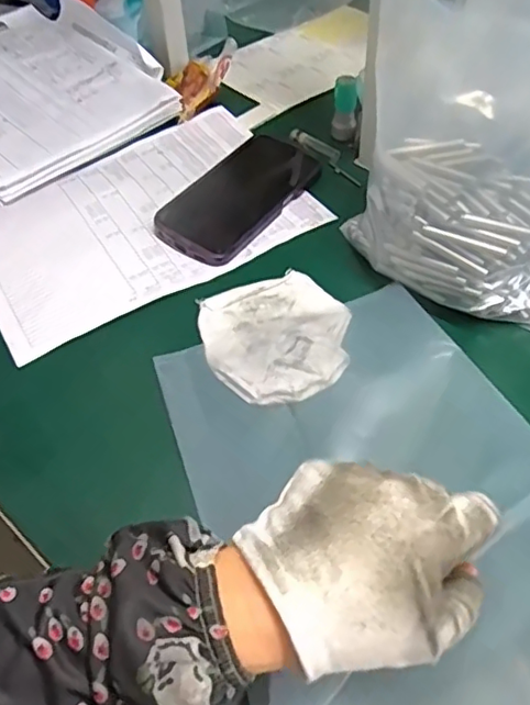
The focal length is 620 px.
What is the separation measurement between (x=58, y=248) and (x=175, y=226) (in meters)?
0.10

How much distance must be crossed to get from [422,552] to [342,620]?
0.04 metres

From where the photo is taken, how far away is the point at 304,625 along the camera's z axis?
0.767 feet

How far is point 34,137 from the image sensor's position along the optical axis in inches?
23.83

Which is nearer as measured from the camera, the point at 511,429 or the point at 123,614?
the point at 123,614

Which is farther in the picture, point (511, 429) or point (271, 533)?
point (511, 429)

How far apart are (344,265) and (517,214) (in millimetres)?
152

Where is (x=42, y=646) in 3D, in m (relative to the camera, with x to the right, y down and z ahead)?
(-0.087, 0.115, 0.248)

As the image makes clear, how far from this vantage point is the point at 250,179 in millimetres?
573

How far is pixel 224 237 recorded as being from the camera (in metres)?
0.53

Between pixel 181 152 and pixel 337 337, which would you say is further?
pixel 181 152

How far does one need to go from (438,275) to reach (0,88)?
0.52 metres

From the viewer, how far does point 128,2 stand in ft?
2.26

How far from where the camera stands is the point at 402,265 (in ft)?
1.50

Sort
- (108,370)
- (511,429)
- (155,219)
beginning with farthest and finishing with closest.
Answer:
1. (155,219)
2. (108,370)
3. (511,429)

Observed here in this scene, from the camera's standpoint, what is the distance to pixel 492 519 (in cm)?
25.8

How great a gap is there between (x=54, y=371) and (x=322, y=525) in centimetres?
27.3

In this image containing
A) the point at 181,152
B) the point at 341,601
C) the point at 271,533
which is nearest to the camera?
the point at 341,601

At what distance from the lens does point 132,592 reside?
0.809 feet

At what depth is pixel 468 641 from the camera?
0.938 ft

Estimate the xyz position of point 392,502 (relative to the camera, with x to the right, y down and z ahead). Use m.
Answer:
(0.051, 0.061, 0.250)

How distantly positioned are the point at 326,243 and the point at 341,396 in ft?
0.57

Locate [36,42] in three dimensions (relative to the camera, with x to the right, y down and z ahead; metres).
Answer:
(-0.275, -0.375, 0.741)
